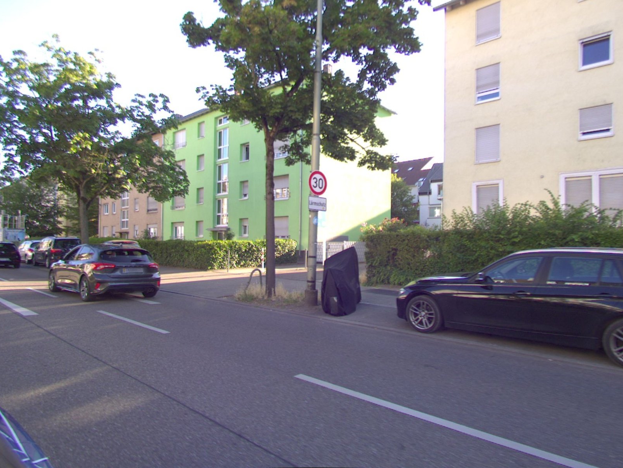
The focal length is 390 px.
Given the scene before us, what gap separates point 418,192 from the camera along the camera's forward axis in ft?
206

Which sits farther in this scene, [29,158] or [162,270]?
[29,158]

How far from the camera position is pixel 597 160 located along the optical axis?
14.5m

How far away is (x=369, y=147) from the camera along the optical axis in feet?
39.3

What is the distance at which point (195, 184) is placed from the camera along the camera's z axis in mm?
33325

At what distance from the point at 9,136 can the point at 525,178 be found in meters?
25.4

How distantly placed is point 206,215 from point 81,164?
12601mm

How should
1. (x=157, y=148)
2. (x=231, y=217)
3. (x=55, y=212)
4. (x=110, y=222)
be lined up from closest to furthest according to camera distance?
(x=157, y=148)
(x=231, y=217)
(x=110, y=222)
(x=55, y=212)

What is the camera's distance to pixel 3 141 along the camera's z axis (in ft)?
57.1

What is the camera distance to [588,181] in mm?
14910

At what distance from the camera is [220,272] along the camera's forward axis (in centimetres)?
1844

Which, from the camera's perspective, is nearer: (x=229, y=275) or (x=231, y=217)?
(x=229, y=275)

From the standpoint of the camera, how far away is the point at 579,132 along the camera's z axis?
15.0 metres

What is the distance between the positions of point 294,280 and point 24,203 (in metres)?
51.6

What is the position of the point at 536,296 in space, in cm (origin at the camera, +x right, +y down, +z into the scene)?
(310, 83, 531)

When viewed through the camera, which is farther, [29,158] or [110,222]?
[110,222]

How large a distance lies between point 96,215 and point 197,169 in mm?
23377

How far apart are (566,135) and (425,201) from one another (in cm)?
4122

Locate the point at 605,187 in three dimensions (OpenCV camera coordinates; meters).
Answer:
(11.12, -1.71, 14.55)

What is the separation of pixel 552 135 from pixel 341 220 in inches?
543

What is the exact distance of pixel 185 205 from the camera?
3431 cm

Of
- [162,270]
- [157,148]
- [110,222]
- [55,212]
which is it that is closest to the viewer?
[162,270]

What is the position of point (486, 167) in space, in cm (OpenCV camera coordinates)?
(786, -289, 1731)
